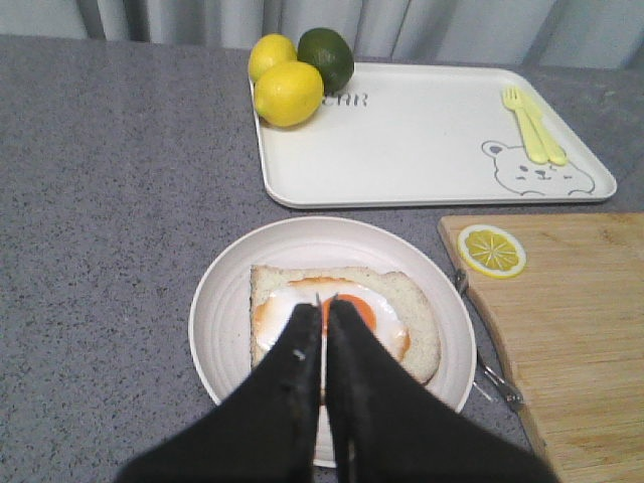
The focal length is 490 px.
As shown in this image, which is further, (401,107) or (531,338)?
(401,107)

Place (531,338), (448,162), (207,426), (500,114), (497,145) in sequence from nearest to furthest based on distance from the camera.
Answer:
(207,426)
(531,338)
(448,162)
(497,145)
(500,114)

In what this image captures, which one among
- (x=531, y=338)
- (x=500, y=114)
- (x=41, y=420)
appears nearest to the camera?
(x=41, y=420)

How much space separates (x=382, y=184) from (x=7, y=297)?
0.330 m

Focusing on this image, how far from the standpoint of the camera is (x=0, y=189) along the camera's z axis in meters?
0.424

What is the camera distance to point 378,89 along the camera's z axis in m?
0.627

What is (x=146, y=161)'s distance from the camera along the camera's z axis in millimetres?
474

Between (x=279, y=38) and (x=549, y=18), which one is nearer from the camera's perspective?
(x=279, y=38)

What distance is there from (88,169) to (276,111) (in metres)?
0.187

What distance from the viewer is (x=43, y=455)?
0.935 ft

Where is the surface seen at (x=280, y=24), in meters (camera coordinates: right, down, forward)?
(-0.058, -0.264, 0.673)

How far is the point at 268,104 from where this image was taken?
507 mm

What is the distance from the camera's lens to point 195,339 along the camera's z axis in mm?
322

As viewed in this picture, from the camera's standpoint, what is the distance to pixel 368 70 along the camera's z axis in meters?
0.651

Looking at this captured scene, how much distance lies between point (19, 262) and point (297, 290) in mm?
211

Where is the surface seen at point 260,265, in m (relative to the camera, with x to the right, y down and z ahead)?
(-0.048, 0.035, 0.379)

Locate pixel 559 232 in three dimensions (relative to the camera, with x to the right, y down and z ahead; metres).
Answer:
(0.219, 0.013, 0.458)

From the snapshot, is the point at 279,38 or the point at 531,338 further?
the point at 279,38

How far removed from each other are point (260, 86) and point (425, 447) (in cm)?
48.8

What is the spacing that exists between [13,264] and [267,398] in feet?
1.215

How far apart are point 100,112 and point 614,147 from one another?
0.595 meters

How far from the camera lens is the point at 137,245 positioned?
401 mm

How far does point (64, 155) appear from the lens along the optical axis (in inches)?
18.29
